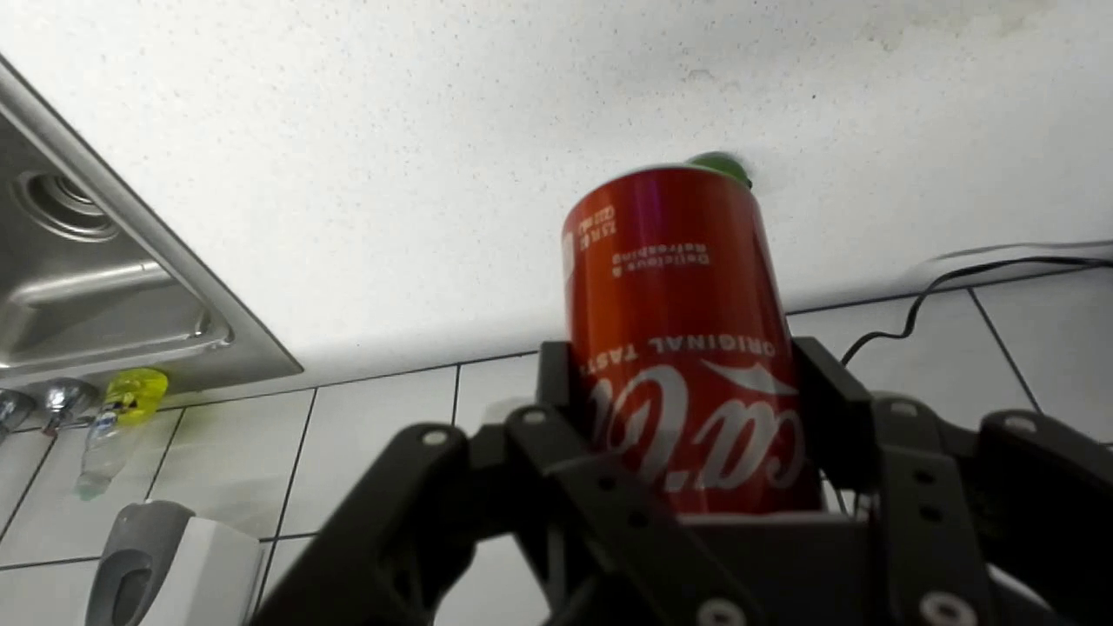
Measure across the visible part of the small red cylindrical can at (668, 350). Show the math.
Actual span ≈ 5.2 cm
Edge pixels: (575, 368), (787, 328)
Span in pixels = √((787 - 575)² + (368 - 328)²) = 216 px
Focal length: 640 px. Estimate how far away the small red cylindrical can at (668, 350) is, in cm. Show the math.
Distance from the camera = focal length × actual span / span in pixels = 640 × 5.2 / 216 = 15.4 cm
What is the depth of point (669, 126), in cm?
54.0
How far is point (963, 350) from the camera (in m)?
0.642
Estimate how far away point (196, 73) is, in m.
0.506
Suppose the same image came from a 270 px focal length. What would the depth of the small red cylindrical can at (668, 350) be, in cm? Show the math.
Distance from the camera = focal length × actual span / span in pixels = 270 × 5.2 / 216 = 6.5 cm
